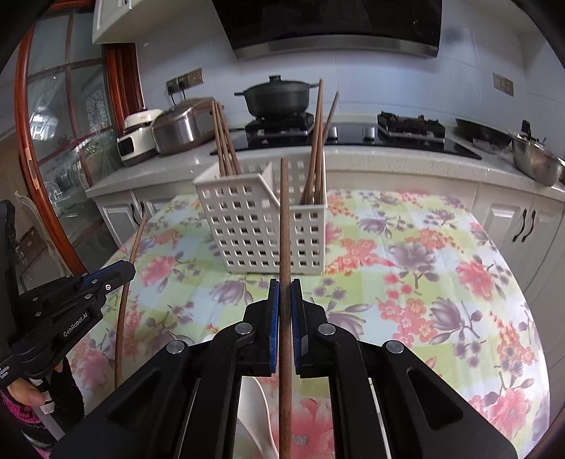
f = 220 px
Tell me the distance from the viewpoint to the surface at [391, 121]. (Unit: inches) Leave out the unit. 21.8
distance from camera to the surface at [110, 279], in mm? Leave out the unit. 145
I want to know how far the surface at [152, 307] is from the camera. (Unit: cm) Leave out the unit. 27.0
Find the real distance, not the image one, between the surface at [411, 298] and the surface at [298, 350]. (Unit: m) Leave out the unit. 0.228
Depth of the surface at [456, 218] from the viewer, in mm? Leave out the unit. 356
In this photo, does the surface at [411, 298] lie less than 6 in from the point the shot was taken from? No.
